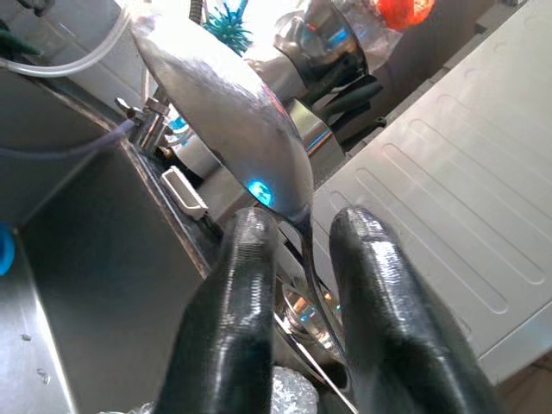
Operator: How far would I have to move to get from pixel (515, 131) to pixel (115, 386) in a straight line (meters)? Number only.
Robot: 0.646
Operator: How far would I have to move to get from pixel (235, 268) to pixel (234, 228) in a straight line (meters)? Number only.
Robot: 0.022
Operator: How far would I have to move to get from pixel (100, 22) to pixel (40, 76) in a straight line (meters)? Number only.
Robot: 0.107
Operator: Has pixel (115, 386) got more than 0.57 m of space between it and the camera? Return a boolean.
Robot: false
